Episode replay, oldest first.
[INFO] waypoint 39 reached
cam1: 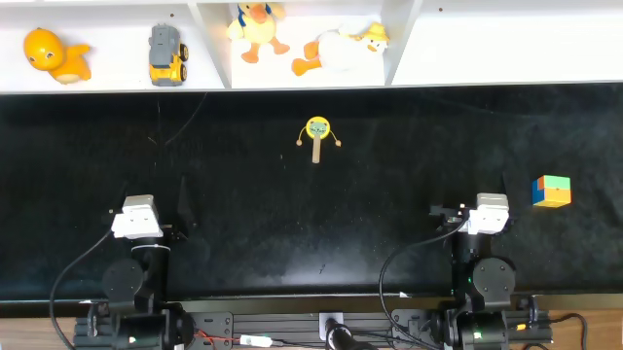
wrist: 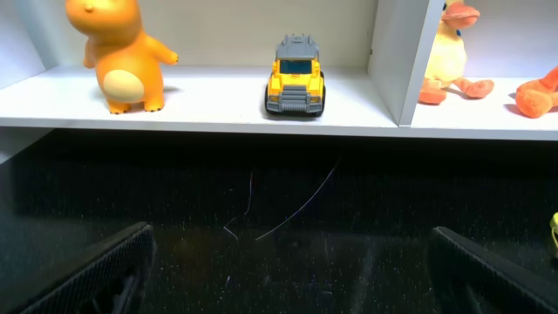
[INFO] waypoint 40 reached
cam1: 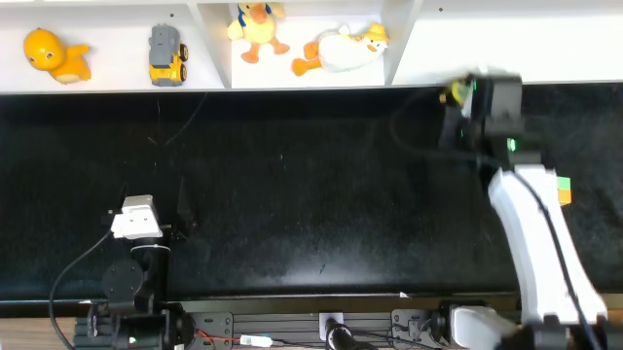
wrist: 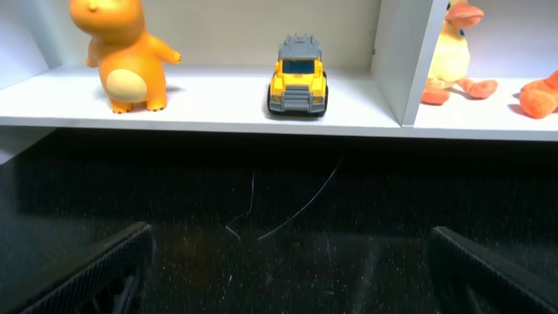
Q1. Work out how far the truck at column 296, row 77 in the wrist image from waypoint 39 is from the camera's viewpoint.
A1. Estimated at 28.4 centimetres.

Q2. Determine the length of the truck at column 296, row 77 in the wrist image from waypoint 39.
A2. Estimated 8.1 centimetres.

